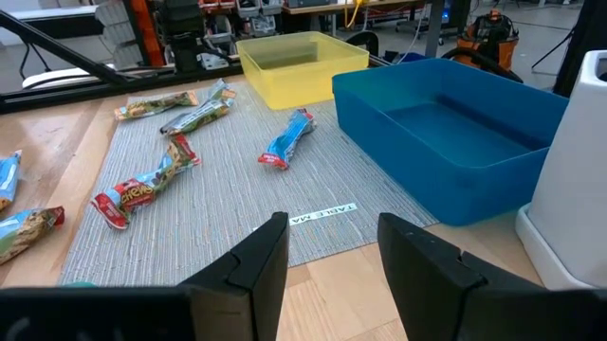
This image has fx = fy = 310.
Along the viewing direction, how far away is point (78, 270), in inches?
Roughly 10.1 inches from the viewpoint.

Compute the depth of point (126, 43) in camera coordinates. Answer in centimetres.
Close to 247.2 centimetres.

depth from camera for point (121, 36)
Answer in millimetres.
Roughly 2446 millimetres from the viewpoint.

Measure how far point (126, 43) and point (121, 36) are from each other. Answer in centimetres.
It's about 5.5 centimetres.

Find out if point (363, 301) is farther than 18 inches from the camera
no

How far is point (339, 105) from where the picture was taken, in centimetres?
41.4 centimetres from the camera.

